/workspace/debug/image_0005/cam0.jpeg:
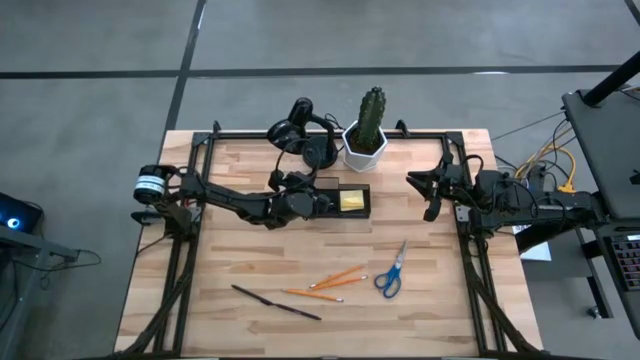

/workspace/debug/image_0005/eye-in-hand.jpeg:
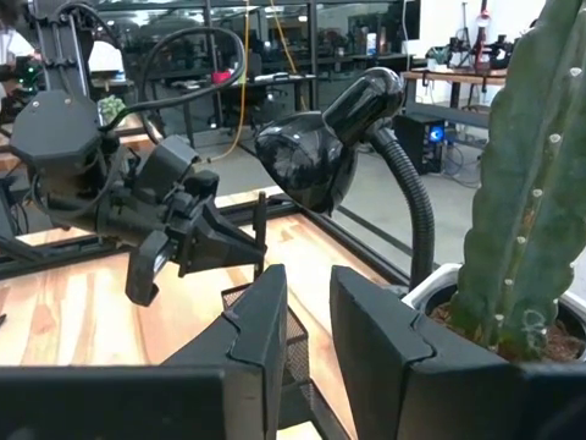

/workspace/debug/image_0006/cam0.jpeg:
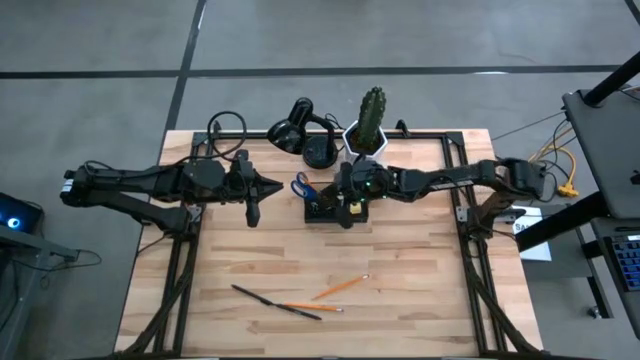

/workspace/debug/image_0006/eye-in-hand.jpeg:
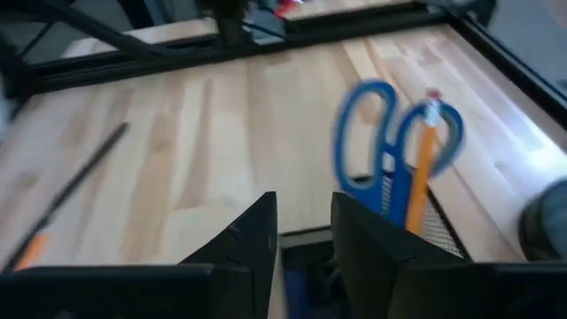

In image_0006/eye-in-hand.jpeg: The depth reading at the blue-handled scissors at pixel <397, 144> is 17.3 centimetres.
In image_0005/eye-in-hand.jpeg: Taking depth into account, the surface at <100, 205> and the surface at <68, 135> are 6.9 centimetres apart.
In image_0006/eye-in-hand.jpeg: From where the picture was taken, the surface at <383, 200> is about 17.8 centimetres away.
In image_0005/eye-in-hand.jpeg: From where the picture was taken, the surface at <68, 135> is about 29.3 centimetres away.
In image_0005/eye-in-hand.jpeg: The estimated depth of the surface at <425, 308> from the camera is 32.9 centimetres.
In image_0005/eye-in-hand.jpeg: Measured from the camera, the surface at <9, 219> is 149.3 centimetres away.
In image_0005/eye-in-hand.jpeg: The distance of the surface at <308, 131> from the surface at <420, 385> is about 38.8 centimetres.
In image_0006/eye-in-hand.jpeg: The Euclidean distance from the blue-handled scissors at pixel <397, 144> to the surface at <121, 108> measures 41.6 centimetres.
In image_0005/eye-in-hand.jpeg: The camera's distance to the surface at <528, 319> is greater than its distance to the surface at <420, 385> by 21.0 centimetres.
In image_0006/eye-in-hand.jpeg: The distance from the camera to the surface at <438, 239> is 25.5 centimetres.
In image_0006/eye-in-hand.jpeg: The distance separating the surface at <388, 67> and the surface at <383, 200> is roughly 30.8 centimetres.
